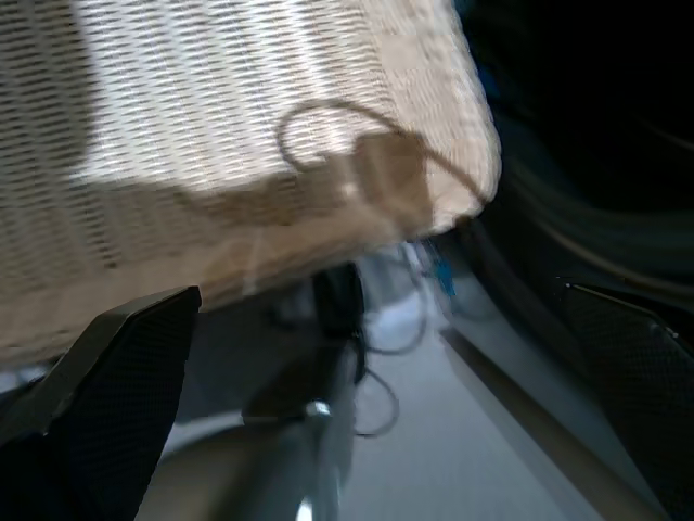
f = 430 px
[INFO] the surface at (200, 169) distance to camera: 279 millimeters.
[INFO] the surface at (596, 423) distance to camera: 218 millimeters.
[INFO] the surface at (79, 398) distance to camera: 62 millimeters.
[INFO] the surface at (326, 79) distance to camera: 288 millimeters.
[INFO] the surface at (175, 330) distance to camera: 93 millimeters.
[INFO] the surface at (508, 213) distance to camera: 262 millimeters.
